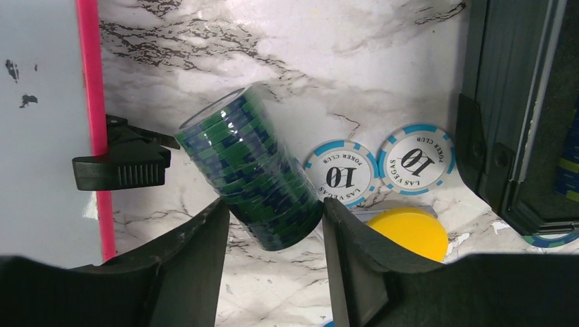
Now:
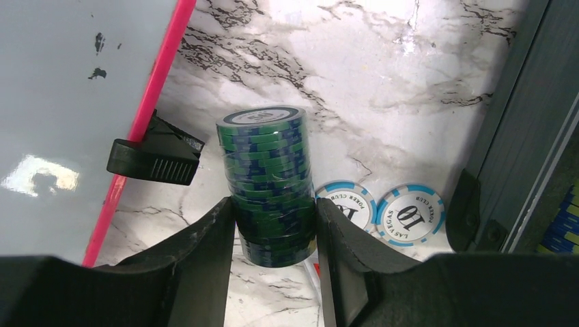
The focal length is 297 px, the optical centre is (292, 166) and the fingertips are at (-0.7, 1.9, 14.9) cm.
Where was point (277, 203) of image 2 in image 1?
[254, 188]
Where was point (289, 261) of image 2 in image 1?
[293, 239]
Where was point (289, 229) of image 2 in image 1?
[278, 209]
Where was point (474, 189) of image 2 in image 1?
[473, 114]
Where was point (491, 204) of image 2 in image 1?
[494, 125]
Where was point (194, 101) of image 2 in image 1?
[159, 100]
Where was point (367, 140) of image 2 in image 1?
[344, 91]
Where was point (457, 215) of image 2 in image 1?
[464, 147]
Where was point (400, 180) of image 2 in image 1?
[394, 124]
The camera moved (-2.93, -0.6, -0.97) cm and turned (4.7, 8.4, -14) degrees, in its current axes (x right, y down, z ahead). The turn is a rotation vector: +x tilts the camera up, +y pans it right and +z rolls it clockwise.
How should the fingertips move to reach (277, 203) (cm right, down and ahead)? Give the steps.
Same point in image 1: (254, 188)
Lens distortion: small
With the camera's turn undone = (254, 188) rotated by (-4.7, -8.4, 14) degrees = (201, 198)
Shift in x = 201 - 277 = -76 px
Pixels from centre = 201 - 292 = -91 px
Depth = (focal length * move right - pixels from centre * move ahead) / shift = (297 * (-2.93) - (-91) * (-0.97)) / (-76) = (-870.21 - 88.27) / (-76) = -958.48 / (-76) = 12.6 cm
Right of the camera = (x - centre x) * depth / focal length = (277 - 292) * 12.6 / 297 = -0.6 cm
Down from the camera = (y - centre y) * depth / focal length = (203 - 166) * 12.6 / 297 = 1.6 cm
Offset = (right, down, depth) - fingertips = (-0.6, 1.6, 12.6) - (-0.7, 1.9, 14.9) = (0.1, -0.3, -2.3) cm
Between the fingers? no
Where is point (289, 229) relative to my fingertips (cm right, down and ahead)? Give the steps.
Same point in image 1: (278, 209)
Lens distortion: small
With the camera's turn undone = (278, 209) rotated by (-4.7, -8.4, 14) degrees = (220, 225)
Shift in x = 220 - 289 = -69 px
Pixels from centre = 220 - 292 = -72 px
Depth = (focal length * move right - pixels from centre * move ahead) / shift = (297 * (-2.93) - (-72) * (-0.97)) / (-69) = (-870.21 - 69.84) / (-69) = -940.05 / (-69) = 13.6 cm
Right of the camera = (x - centre x) * depth / focal length = (289 - 292) * 13.6 / 297 = -0.1 cm
Down from the camera = (y - centre y) * depth / focal length = (229 - 166) * 13.6 / 297 = 2.9 cm
Offset = (right, down, depth) - fingertips = (-0.1, 2.9, 13.6) - (-0.7, 1.9, 14.9) = (0.6, 1.0, -1.3) cm
Between the fingers? yes
